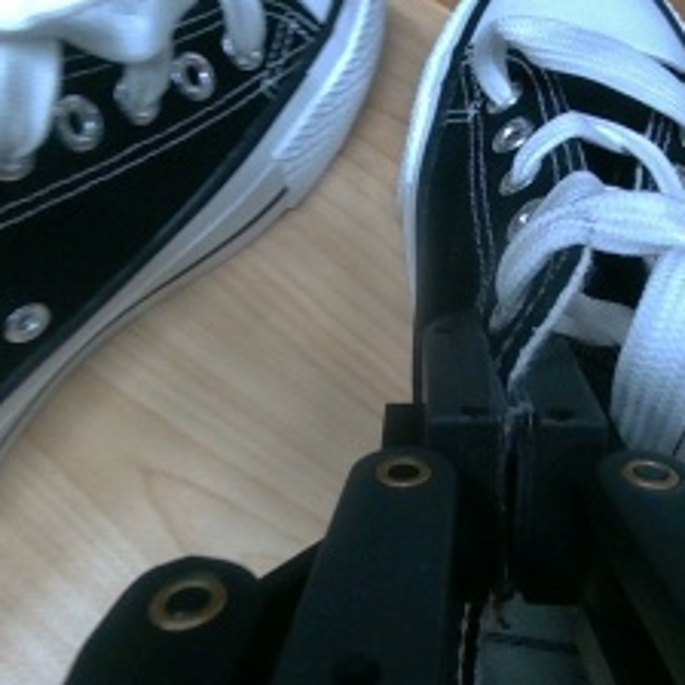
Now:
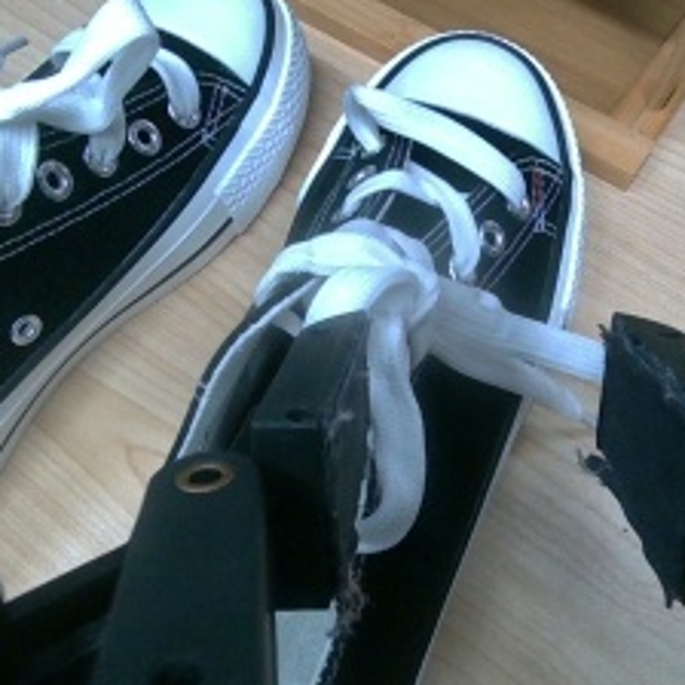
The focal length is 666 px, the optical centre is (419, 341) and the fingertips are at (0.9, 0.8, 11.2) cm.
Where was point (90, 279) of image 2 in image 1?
[113, 258]
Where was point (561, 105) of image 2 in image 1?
out of view
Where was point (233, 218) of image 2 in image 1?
[289, 189]
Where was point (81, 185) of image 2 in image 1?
[111, 132]
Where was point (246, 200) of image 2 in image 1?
[306, 167]
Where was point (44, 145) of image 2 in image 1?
[67, 72]
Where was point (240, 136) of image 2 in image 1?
[306, 86]
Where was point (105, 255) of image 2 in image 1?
[134, 227]
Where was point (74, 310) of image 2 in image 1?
[91, 297]
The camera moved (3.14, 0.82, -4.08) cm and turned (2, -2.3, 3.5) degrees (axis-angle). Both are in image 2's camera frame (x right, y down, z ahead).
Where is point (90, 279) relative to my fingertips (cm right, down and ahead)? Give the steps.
In image 1: (113, 258)
Lens distortion: small
With the camera's turn undone = (113, 258) rotated by (-2, 2.3, -3.5) degrees = (142, 300)
Disparity in x = 142 − 90 = 52 px
Pixels from centre = 142 − 419 = -277 px
Depth = (focal length × move right − pixels from centre × move ahead) / disparity = (666 × 3.14 − (-277) × (-4.08)) / 52 = (2091.24 − 1130.16) / 52 = 961.08 / 52 = 18.5 cm
Right of the camera = (x − centre x) × depth / focal length = (90 − 419) × 18.5 / 666 = -9.1 cm
Down from the camera = (y − centre y) × depth / focal length = (279 − 341) × 18.5 / 666 = -1.7 cm
Offset = (right, down, depth) − fingertips = (-9.1, -1.7, 18.5) − (0.9, 0.8, 11.2) = (-10.0, -2.5, 7.3) cm
Between the fingers? no
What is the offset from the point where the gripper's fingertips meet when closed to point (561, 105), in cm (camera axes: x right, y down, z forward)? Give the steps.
In image 1: out of view, so can't triangulate
Depth ≈ 21.7 cm
Right of the camera = (x − centre x) × depth / focal length = (561 − 419) × 21.7 / 666 = 4.6 cm
Down from the camera = (y − centre y) × depth / focal length = (105 − 341) × 21.7 / 666 = -7.7 cm
Offset = (right, down, depth) − fingertips = (4.6, -7.7, 21.7) − (0.9, 0.8, 11.2) = (3.7, -8.5, 10.5) cm
Between the fingers? no
